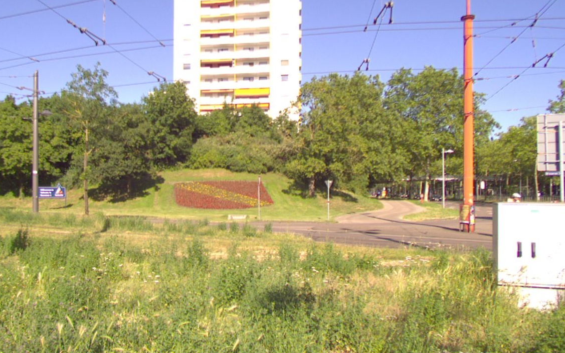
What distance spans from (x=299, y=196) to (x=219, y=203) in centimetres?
878

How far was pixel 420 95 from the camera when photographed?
77112 millimetres

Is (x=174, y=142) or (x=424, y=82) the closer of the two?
(x=174, y=142)

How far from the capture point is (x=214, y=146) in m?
54.6

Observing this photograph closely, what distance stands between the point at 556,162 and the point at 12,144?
155 ft

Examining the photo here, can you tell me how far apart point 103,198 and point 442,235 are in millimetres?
34038

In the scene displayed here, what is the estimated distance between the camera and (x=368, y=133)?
248 ft

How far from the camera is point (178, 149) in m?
51.6

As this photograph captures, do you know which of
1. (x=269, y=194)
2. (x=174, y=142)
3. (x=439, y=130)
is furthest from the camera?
(x=439, y=130)

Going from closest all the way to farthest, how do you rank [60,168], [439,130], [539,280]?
[539,280] → [60,168] → [439,130]

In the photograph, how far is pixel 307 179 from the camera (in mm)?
53173

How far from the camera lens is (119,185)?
1969 inches

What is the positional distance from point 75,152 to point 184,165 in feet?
40.8

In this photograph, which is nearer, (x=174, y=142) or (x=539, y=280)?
(x=539, y=280)

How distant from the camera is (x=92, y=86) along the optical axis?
24554mm

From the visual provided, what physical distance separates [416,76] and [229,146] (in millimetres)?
35916

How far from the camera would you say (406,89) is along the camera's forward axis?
78.8m

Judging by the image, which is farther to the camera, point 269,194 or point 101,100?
point 269,194

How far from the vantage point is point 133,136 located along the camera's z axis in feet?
138

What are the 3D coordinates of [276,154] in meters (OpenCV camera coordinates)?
(-0.82, -2.34, 54.14)

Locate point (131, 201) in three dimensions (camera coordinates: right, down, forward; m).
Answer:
(-14.08, 2.25, 45.09)

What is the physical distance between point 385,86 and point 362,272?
7141cm

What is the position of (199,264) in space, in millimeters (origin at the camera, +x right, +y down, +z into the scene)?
(-1431, 1483, 8479)
